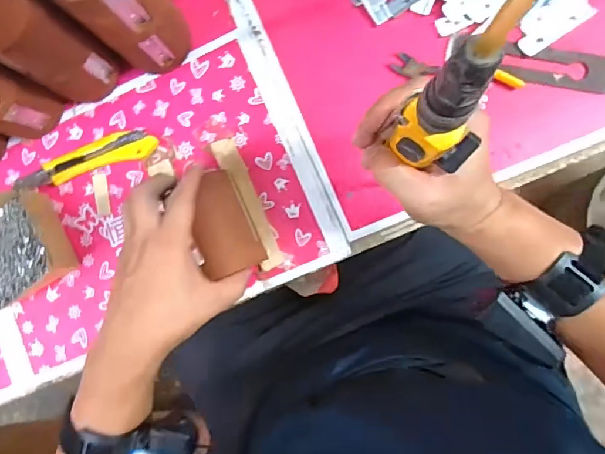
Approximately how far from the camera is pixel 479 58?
7.89 inches

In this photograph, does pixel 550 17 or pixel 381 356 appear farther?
pixel 550 17

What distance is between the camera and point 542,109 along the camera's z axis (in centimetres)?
49.9

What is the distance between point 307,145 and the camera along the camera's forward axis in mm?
502

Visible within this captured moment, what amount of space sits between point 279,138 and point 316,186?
68 millimetres

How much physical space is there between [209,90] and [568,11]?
381 mm

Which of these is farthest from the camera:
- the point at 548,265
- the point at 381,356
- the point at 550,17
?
the point at 550,17

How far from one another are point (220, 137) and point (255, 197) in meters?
0.080

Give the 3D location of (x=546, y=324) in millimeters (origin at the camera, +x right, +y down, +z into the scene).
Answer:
(176, 70, 366)

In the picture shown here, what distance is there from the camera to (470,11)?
488 mm

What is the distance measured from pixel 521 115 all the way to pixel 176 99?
0.371 m

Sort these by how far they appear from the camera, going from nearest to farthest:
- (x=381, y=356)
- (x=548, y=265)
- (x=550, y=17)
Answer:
(x=548, y=265)
(x=381, y=356)
(x=550, y=17)

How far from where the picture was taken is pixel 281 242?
49.9 cm

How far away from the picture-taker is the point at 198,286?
0.386 metres

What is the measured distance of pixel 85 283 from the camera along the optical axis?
506 millimetres

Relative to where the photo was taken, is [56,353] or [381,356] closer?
[381,356]

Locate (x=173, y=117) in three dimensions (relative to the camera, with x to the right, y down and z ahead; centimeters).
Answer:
(-15.0, -12.8, 50.5)

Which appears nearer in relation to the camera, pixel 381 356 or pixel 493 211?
pixel 493 211

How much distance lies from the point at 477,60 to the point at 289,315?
0.419 meters

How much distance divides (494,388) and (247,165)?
312 millimetres

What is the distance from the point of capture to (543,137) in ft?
1.650

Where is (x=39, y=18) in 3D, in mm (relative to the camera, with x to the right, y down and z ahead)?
(-205, -162, 322)

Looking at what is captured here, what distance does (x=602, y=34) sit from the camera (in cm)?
48.9
